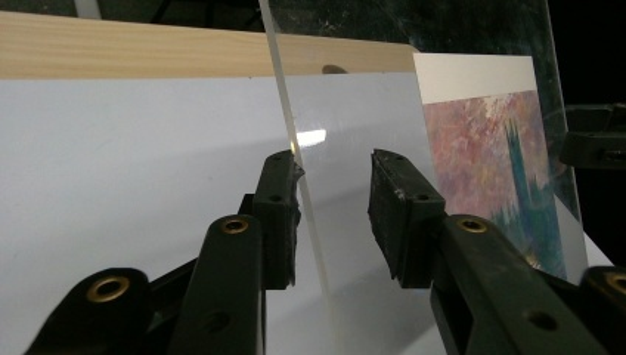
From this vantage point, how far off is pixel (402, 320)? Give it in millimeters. around 128 mm
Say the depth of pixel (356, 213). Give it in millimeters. around 122 mm
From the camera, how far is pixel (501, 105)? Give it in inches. around 7.3 in
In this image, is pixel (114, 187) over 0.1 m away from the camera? yes
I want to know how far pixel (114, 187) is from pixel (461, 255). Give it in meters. around 0.228 m
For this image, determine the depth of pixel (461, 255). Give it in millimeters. around 66 mm
